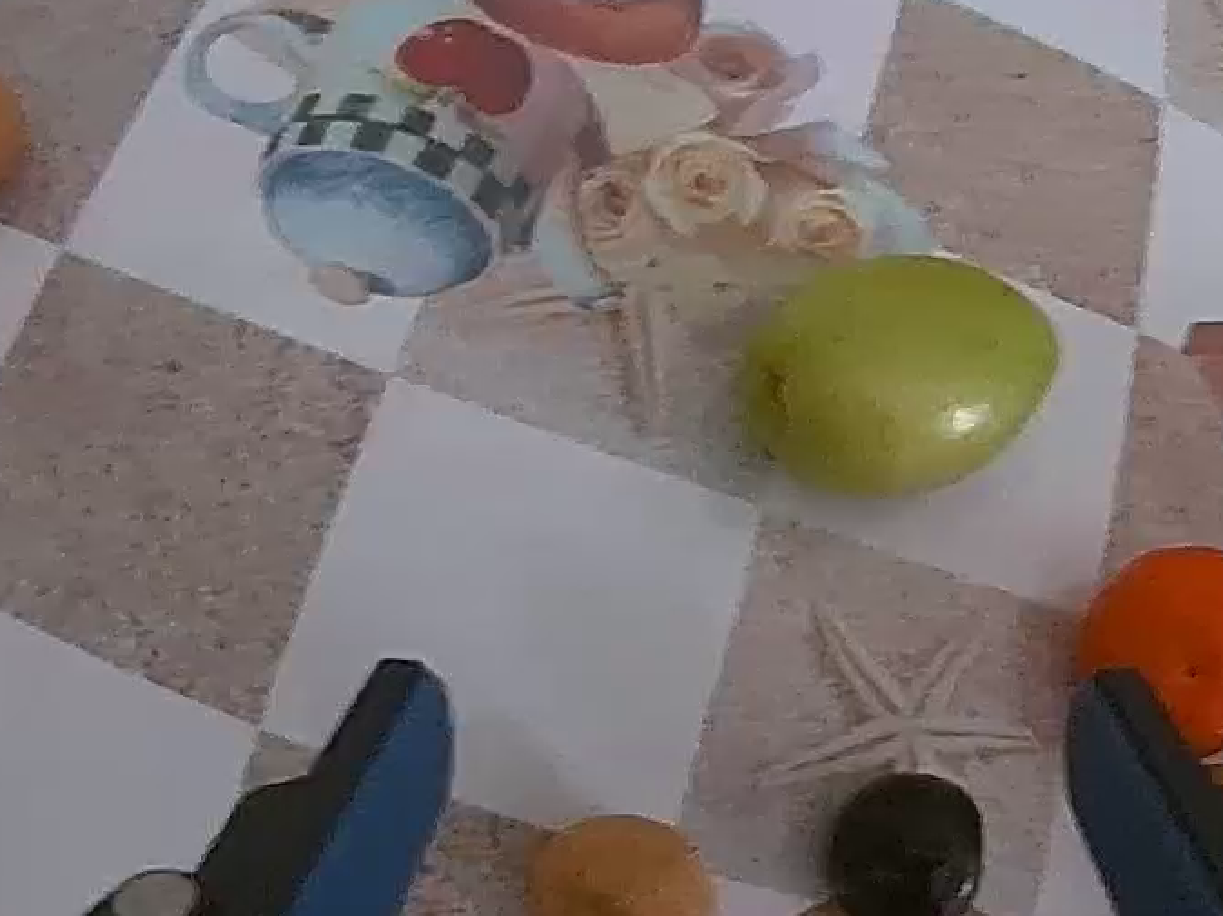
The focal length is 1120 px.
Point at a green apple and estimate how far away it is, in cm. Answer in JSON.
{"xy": [899, 376], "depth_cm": 16.7}
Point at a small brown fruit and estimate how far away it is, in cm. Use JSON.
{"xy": [623, 898], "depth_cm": 14.1}
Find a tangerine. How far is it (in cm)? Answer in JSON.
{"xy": [1183, 641], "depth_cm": 17.1}
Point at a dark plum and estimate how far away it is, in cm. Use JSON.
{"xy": [908, 851], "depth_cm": 15.5}
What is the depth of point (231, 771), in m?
0.150
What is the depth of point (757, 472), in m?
0.191
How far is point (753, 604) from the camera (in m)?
0.183
